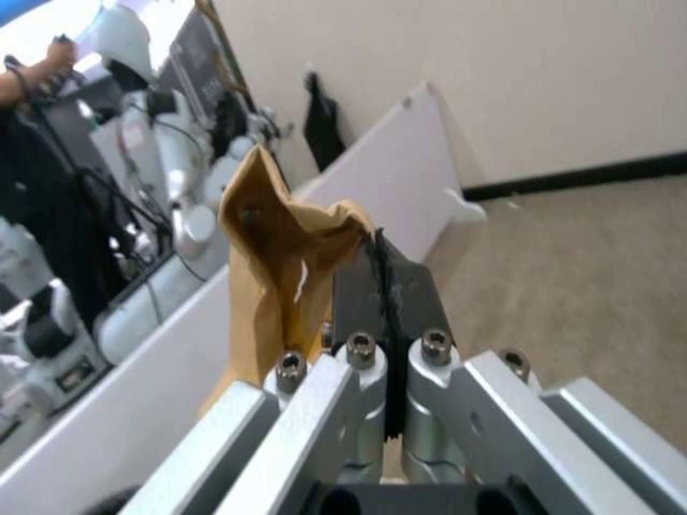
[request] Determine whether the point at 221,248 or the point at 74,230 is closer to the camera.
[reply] The point at 221,248 is the nearer one.
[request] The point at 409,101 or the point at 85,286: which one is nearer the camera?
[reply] The point at 409,101 is nearer the lens.
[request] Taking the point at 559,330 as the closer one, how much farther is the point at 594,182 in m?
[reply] 0.31m.
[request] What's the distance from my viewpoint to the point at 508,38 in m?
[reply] Depth: 1.09m.
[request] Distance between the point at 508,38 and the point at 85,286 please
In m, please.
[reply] It comes to 2.05m.
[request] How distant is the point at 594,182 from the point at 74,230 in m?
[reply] approx 2.25m
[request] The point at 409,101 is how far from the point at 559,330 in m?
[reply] Roughly 0.74m.
